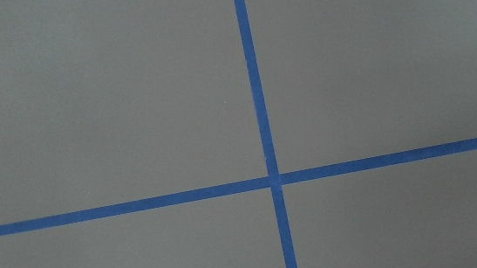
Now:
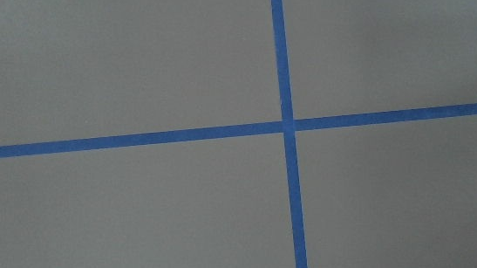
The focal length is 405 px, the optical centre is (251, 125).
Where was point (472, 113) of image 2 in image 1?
[451, 151]
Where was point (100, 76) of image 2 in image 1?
[98, 150]
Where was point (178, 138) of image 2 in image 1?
[173, 201]
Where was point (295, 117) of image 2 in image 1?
[280, 171]
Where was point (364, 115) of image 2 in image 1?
[346, 164]
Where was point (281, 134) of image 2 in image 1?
[268, 189]
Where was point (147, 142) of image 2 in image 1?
[145, 208]
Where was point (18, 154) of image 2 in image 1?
[30, 228]
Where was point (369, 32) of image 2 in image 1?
[342, 85]
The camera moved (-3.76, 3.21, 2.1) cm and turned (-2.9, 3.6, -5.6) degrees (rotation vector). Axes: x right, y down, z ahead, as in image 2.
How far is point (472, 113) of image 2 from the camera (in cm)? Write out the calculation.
Match in image 1: (451, 151)
Lens distortion: small
With the camera's turn undone = (451, 151) rotated by (2.9, -3.6, 5.6) degrees = (417, 148)
Disparity in x = 417 - 472 = -55 px
Pixels from centre = 417 - 251 = 166 px
Depth = (focal length * move right - pixels from centre * move ahead) / disparity = (405 * (-3.76) - 166 * 2.1) / (-55) = (-1522.8 - 348.6) / (-55) = -1871.4 / (-55) = 34.0 cm
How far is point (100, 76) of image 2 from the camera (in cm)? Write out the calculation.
Match in image 1: (98, 150)
Lens distortion: small
With the camera's turn undone = (98, 150) rotated by (2.9, -3.6, 5.6) degrees = (68, 113)
Disparity in y = 113 - 76 = 37 px
Pixels from centre = 113 - 125 = -12 px
Depth = (focal length * move down - pixels from centre * move ahead) / disparity = (405 * 3.21 - (-12) * 2.1) / 37 = (1300.05 - (-25.2)) / 37 = 1325.25 / 37 = 35.8 cm
